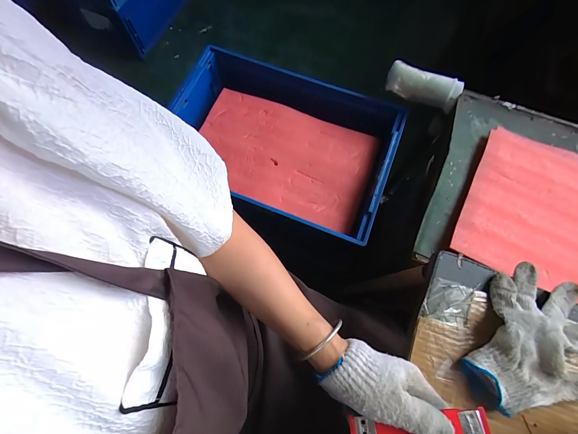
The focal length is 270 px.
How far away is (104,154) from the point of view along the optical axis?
0.148 m

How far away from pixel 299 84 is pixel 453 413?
26.14 inches

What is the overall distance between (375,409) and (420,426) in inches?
1.57

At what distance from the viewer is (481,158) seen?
19.51 inches

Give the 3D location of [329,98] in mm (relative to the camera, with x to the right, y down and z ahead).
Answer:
(99, -292, 672)

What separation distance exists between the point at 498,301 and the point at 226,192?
333mm

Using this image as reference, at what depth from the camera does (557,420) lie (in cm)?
29.3

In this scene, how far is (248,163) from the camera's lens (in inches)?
26.31

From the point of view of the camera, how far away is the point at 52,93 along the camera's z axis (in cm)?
13.4

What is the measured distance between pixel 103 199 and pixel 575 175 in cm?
68.7

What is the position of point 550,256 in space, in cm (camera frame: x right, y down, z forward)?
(41.7, 6.3, 43.6)

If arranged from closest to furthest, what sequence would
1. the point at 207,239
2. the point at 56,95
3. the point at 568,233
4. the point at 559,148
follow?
the point at 56,95, the point at 207,239, the point at 568,233, the point at 559,148

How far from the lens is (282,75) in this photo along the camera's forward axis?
0.660 metres

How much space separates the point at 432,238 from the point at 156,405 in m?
0.453

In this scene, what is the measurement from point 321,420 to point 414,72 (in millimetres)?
637

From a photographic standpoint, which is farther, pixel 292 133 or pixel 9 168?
pixel 292 133

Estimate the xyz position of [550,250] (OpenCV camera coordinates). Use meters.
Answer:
(0.421, 0.053, 0.439)

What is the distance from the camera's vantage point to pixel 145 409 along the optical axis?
16.9 centimetres

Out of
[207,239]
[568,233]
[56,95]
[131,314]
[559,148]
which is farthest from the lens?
[559,148]

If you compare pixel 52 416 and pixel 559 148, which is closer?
pixel 52 416

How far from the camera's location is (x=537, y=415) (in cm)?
29.4

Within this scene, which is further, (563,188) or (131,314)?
(563,188)

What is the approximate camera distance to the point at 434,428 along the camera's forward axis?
243 millimetres
